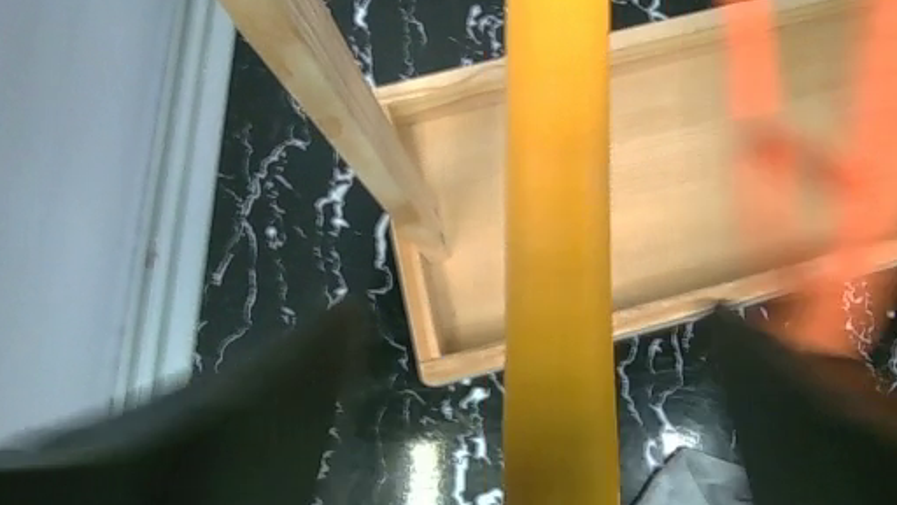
- How far are the tips of the gripper jaws from the yellow bar at (561, 407) (meters)? Roughly is fine. Digits only.
= 0.03
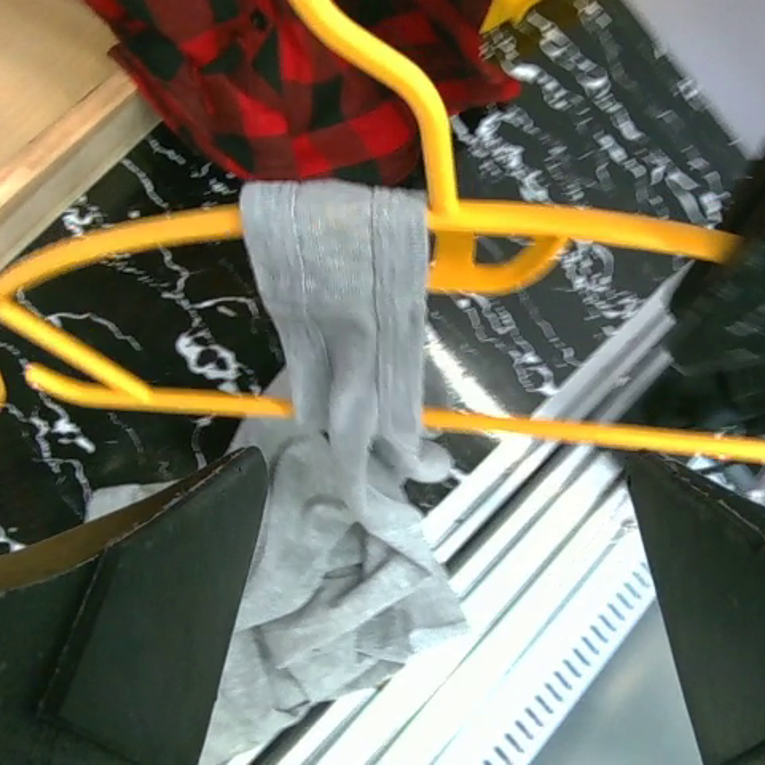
- How far are the tips of the gripper jaws from the plaid shirt at (233, 72) (meters)? Roughly is fine. Digits only.
= 0.39
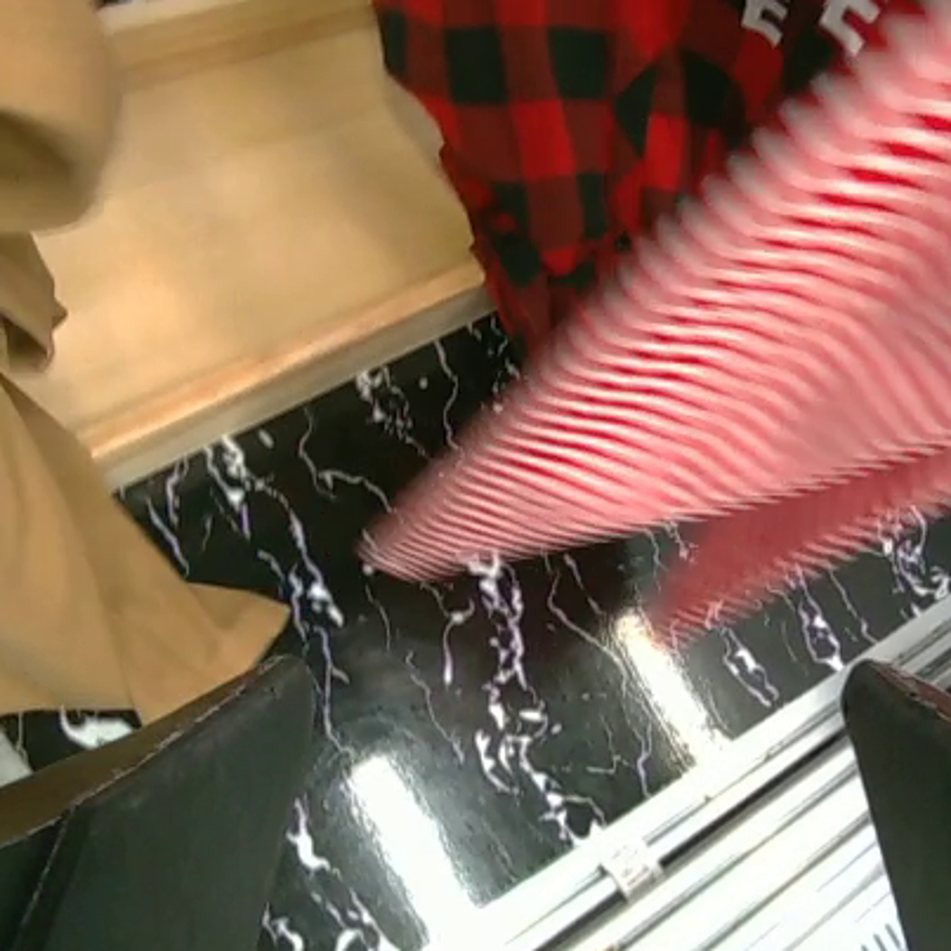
- How far are the tips of the gripper jaws from the tan garment at (36, 621) (meters)? Roughly is fine. Digits only.
= 0.30
